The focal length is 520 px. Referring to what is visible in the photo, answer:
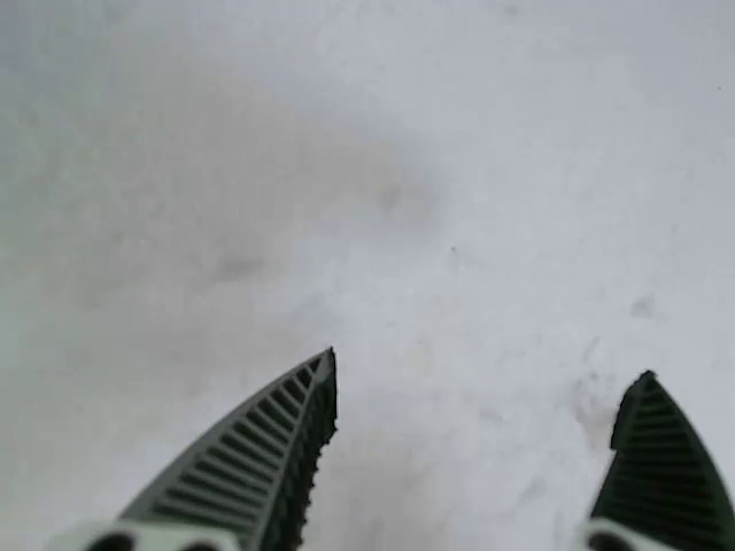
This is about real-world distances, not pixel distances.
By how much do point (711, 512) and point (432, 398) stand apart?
0.087 meters

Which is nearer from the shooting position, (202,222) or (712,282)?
(202,222)

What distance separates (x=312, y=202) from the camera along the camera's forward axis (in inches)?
5.64

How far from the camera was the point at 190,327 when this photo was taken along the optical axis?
13.3 centimetres

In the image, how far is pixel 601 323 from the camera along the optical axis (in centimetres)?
18.5

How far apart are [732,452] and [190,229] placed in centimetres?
23.4

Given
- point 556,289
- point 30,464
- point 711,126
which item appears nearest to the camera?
point 30,464

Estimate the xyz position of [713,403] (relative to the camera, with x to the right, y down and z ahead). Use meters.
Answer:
(0.145, 0.054, 0.211)

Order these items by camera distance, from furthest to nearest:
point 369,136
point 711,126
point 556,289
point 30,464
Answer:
1. point 711,126
2. point 556,289
3. point 369,136
4. point 30,464

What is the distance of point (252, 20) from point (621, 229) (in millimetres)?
140

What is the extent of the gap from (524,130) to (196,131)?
0.101m

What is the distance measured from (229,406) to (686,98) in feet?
0.633

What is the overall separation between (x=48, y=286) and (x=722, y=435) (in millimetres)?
250

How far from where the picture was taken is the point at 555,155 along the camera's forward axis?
0.173 meters

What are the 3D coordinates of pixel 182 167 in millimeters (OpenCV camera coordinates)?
(-43, -26, 131)

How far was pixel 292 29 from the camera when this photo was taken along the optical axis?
138mm

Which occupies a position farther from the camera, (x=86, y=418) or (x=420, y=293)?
(x=420, y=293)

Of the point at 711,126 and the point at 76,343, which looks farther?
the point at 711,126

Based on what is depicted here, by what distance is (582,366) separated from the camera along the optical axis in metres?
0.183

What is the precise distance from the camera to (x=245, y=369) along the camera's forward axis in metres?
0.139

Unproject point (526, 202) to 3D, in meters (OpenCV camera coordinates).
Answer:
(0.055, -0.022, 0.169)

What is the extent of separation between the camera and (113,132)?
0.125 metres

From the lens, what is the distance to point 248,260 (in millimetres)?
138
